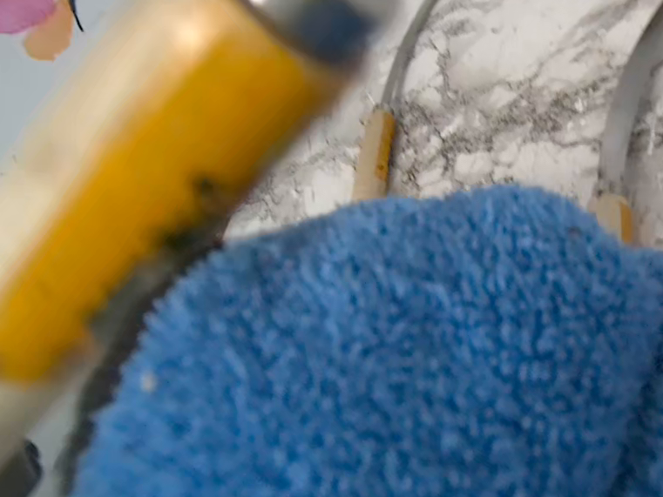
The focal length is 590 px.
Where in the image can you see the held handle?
[124, 186]

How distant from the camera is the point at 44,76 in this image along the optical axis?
0.690 m

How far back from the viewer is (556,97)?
0.321 m

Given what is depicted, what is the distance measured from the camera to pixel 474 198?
0.055m

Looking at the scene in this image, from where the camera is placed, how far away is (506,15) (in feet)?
1.323

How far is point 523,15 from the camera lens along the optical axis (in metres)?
0.385

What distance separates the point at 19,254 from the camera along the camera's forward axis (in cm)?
8.7

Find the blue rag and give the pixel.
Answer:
[505, 476]
